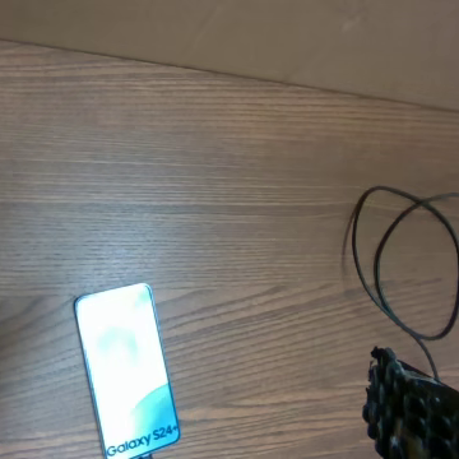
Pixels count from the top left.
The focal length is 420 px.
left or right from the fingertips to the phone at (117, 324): Left.
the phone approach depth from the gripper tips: 248 millimeters.
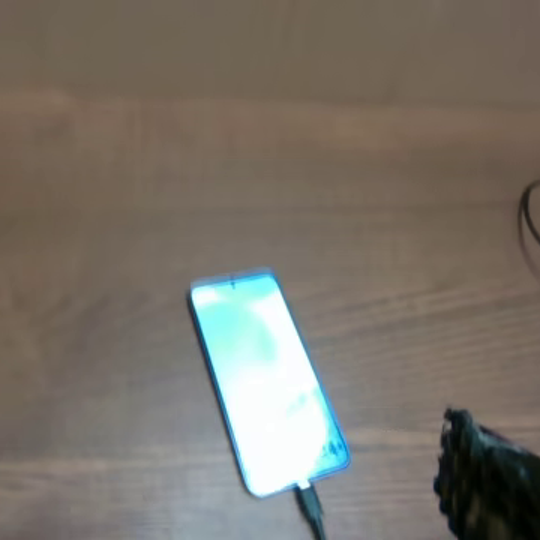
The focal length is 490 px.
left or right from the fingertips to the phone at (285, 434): Right.
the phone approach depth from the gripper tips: 181 millimeters.
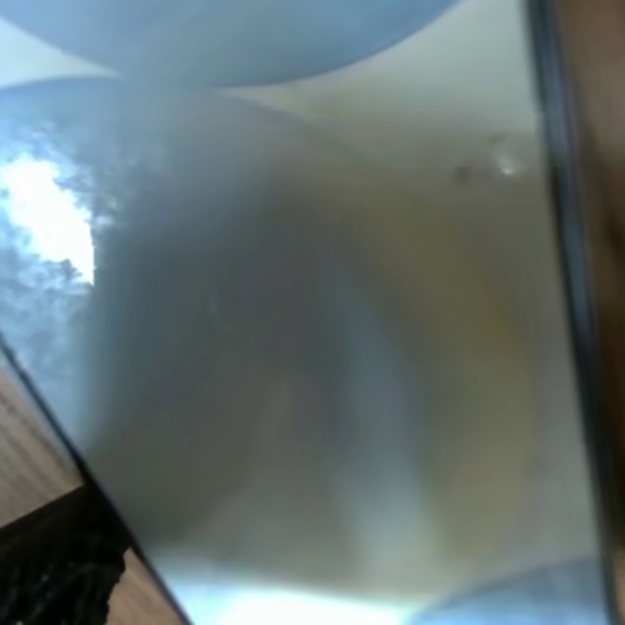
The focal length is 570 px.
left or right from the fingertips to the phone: Left.
